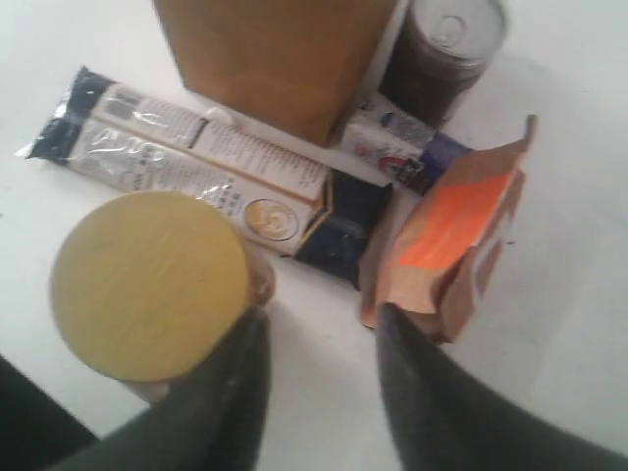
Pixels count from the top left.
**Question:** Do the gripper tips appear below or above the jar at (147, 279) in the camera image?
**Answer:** below

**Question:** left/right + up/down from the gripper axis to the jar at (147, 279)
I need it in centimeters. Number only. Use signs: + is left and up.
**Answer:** (8, -4)

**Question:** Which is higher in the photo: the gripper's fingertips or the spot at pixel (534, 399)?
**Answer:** the gripper's fingertips

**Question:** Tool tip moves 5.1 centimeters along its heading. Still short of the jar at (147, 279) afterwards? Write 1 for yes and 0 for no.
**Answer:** 1

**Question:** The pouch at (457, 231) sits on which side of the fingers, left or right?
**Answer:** right

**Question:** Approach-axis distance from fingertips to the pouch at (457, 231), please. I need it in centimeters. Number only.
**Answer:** 14

